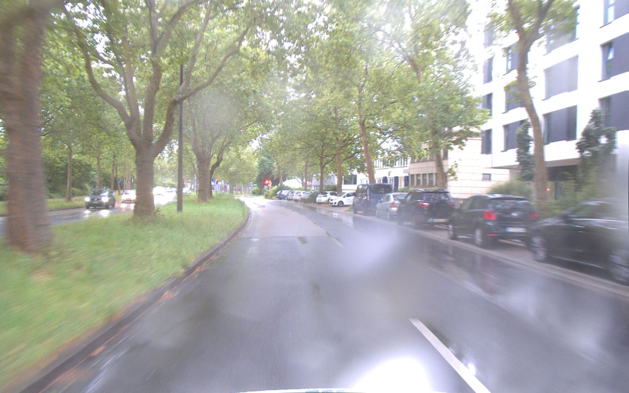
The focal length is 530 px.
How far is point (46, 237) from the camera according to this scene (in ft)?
31.3

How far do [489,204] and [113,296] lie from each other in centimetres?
1086

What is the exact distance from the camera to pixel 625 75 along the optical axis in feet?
95.9

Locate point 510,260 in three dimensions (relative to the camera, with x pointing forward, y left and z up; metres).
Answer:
(12.08, -4.36, -1.47)

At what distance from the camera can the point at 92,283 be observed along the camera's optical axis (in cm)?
746

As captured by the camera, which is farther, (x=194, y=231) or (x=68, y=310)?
(x=194, y=231)

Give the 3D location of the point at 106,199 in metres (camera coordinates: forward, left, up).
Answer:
(45.33, 18.23, -0.51)

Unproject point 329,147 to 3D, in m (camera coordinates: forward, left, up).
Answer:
(62.07, -1.17, 5.16)

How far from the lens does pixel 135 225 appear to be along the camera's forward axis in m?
18.4

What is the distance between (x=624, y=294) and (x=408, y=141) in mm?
38439

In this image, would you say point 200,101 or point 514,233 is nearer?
point 514,233

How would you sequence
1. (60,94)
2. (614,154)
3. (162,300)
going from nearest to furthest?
(162,300)
(614,154)
(60,94)

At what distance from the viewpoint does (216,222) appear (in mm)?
21496

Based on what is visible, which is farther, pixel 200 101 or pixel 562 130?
pixel 562 130

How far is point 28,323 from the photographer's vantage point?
17.0 feet

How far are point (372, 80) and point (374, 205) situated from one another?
10.0 m

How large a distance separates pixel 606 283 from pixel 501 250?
17.7ft

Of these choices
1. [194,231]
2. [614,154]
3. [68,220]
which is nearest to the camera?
[194,231]

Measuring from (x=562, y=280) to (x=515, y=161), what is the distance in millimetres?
34804

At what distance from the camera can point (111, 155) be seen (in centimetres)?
6699

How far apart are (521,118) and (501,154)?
422 cm

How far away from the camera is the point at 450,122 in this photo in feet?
90.1

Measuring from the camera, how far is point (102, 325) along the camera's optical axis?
5.59 metres
